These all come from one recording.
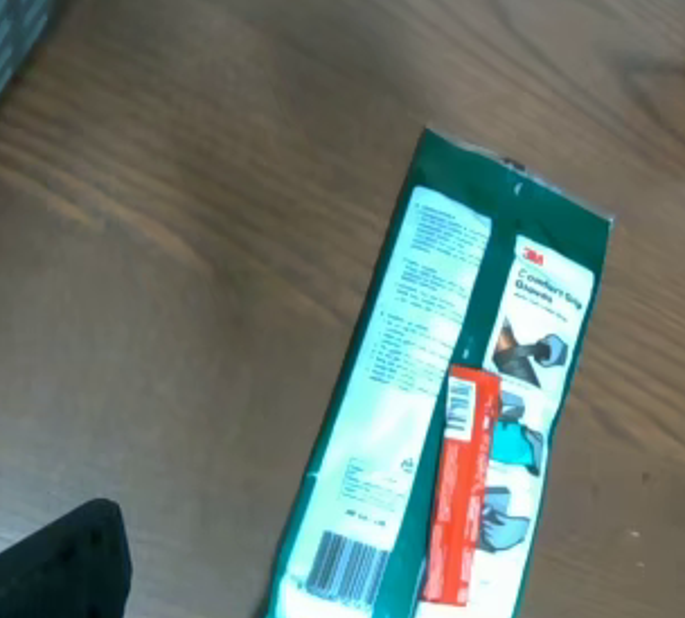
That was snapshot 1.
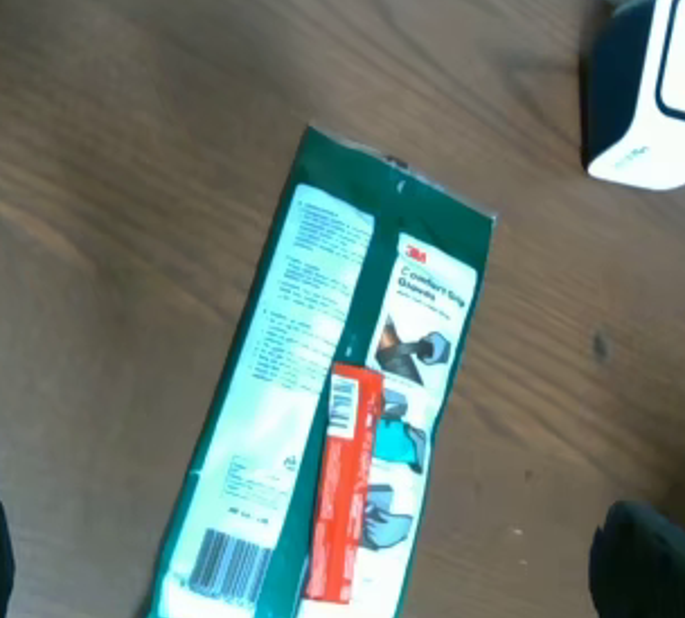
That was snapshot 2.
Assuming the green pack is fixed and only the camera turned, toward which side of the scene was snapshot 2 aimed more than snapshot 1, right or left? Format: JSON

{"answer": "right"}

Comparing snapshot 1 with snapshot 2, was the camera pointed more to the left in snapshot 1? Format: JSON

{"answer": "yes"}

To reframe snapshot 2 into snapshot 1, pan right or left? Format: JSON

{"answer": "left"}

